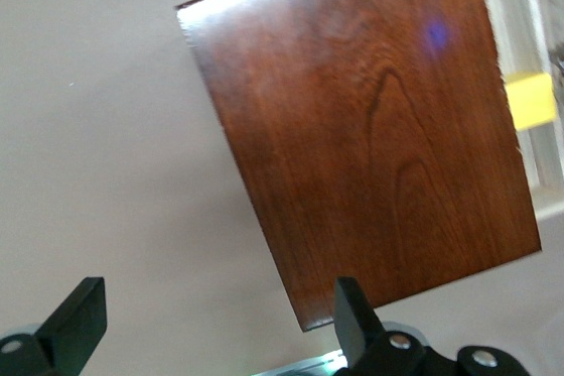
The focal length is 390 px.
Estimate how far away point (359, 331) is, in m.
0.114
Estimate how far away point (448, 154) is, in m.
0.365
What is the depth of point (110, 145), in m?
0.576
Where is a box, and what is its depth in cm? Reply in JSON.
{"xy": [363, 124], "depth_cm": 35.8}
